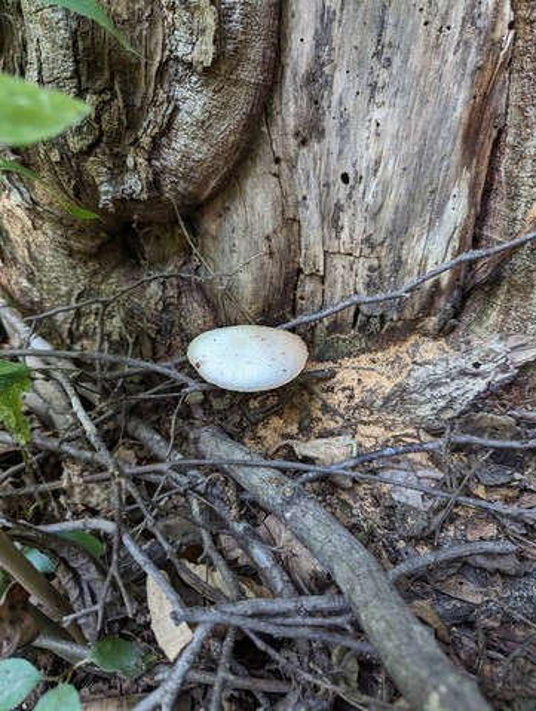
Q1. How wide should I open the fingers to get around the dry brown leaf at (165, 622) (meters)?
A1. Approx. 0.019 meters

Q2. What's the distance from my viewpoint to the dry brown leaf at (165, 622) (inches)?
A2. Approx. 16.6 inches

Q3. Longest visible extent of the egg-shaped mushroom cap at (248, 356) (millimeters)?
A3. Approx. 83 millimeters

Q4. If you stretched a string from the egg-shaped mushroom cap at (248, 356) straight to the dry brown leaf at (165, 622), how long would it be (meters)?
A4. Approx. 0.184 meters

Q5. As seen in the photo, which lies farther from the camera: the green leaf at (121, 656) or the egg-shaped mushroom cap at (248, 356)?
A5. The egg-shaped mushroom cap

